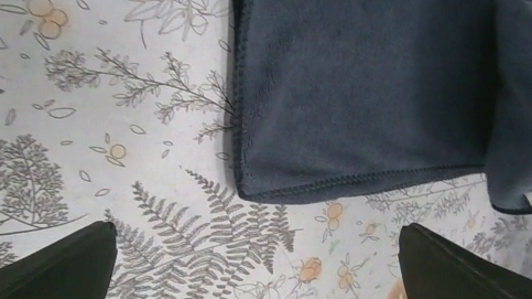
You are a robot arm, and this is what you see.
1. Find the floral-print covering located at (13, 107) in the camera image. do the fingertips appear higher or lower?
lower
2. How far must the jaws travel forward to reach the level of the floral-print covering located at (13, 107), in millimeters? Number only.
68
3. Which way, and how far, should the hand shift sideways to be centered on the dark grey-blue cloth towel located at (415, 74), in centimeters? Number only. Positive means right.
+10.7
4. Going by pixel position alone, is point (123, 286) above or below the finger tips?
below
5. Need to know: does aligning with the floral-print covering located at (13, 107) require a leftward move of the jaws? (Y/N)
Y
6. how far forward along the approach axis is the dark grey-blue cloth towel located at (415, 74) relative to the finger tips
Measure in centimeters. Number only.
18.0
